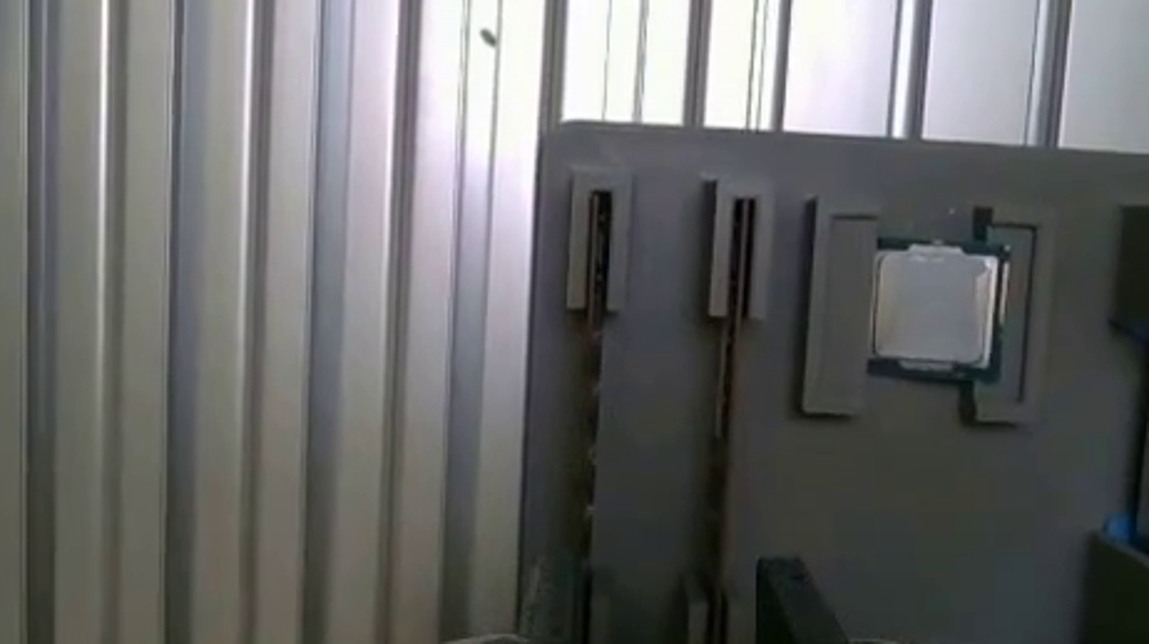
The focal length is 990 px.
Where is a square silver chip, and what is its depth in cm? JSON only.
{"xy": [936, 289], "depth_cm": 26.2}
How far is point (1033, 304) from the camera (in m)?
0.261
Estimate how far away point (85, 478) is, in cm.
27.9
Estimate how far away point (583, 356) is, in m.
0.272
